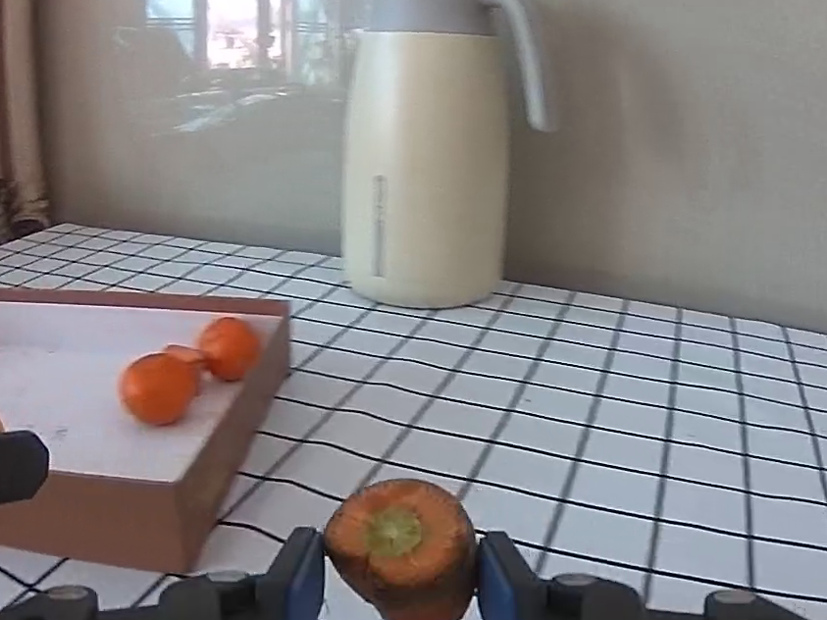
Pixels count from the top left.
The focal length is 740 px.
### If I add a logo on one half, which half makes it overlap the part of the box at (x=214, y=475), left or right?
left

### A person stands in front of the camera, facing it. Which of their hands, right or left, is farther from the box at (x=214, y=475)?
left

